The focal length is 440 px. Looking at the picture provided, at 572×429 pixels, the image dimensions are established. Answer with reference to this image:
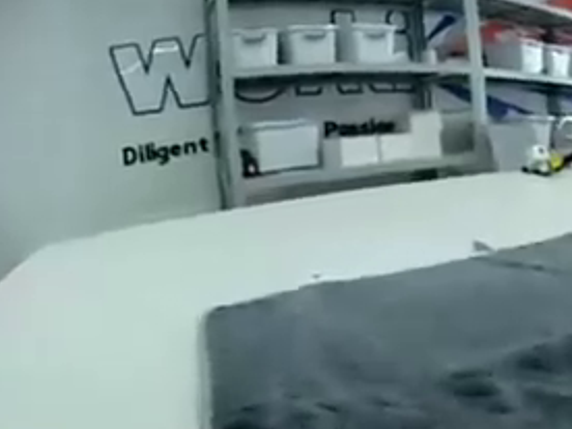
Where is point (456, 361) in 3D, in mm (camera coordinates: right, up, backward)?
(112, -96, -263)

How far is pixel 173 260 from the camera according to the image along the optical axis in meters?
0.654

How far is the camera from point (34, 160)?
2.318 m

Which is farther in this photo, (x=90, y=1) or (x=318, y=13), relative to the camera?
(x=318, y=13)

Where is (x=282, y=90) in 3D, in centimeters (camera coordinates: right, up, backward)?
(-3.2, 80.8, -279.0)

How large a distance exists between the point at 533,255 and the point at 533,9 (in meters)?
3.132

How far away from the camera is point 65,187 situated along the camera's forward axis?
7.931 ft

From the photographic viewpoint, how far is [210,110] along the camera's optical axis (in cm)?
267.1

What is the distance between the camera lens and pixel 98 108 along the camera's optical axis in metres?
2.452

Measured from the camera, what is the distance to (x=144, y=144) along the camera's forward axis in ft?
8.445

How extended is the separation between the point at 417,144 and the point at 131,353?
2.502 meters

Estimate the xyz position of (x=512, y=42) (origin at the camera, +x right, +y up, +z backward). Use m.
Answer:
(1.584, 1.288, -2.703)

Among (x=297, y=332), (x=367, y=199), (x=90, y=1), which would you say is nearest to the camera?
(x=297, y=332)

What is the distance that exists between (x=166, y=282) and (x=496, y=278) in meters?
0.389

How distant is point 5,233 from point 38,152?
1.692 feet

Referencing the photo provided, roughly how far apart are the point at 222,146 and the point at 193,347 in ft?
7.689

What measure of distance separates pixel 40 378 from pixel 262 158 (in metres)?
2.134

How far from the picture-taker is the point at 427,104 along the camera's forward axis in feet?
10.056

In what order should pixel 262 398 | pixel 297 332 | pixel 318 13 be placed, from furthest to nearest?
1. pixel 318 13
2. pixel 297 332
3. pixel 262 398

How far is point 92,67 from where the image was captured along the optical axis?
240.4 cm

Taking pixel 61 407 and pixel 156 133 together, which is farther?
pixel 156 133

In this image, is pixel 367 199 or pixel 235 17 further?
pixel 235 17

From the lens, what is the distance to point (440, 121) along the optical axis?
2689 millimetres
